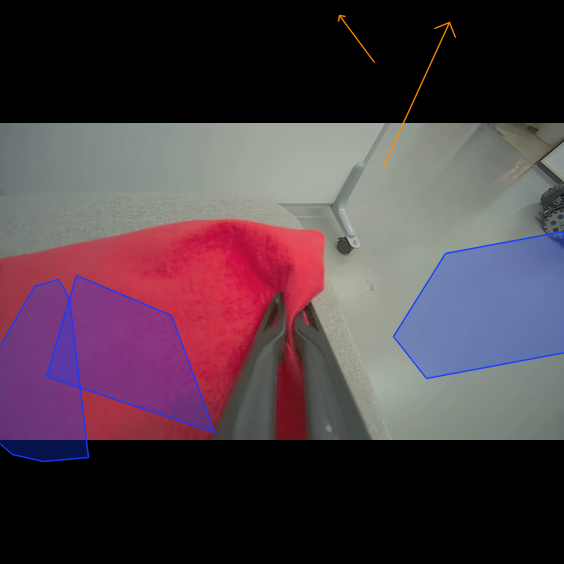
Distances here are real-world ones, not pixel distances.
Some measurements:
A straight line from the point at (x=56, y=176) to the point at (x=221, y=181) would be 375 millimetres long.
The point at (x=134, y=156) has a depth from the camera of 483 millimetres.
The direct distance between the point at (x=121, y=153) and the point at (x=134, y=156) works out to 26 millimetres.
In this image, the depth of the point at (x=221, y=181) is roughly 611 millimetres.
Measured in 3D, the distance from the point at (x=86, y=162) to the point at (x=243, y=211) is 451 millimetres.
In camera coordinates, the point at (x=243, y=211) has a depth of 294 millimetres.
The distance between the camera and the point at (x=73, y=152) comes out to 435 millimetres.
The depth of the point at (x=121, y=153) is 469 millimetres.
